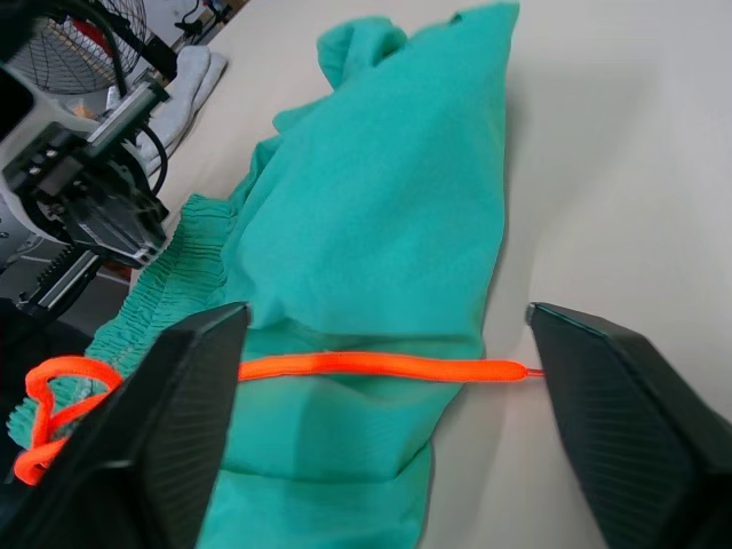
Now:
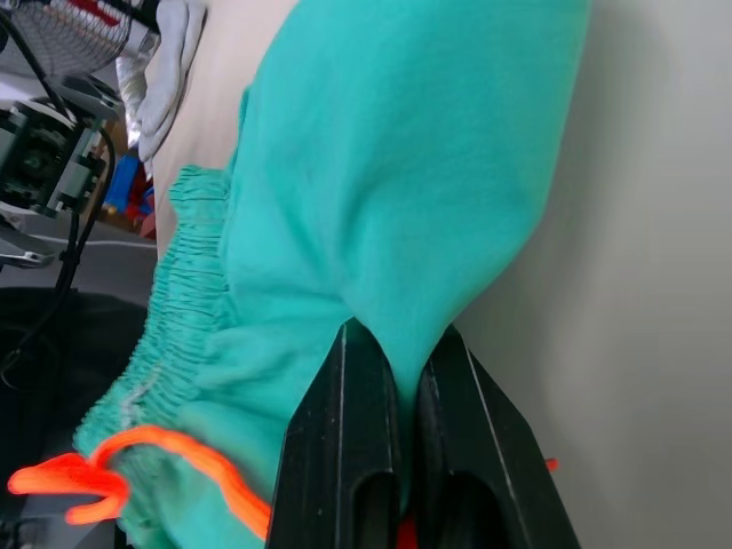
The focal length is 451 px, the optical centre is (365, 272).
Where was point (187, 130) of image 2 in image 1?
[186, 161]
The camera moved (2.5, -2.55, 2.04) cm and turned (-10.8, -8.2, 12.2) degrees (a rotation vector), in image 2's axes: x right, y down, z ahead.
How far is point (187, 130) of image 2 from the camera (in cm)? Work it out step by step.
In image 1: (186, 161)
Lens distortion: small
With the camera's turn undone = (186, 161) rotated by (10.8, 8.2, -12.2) degrees = (221, 109)
Disparity in x = 221 - 187 = 34 px
Pixels from centre = 221 - 365 = -144 px
Depth = (focal length · move right - pixels from centre · move ahead) / disparity = (451 · 2.5 - (-144) · 2.04) / 34 = (1127.5 - (-293.76)) / 34 = 1421.26 / 34 = 41.8 cm
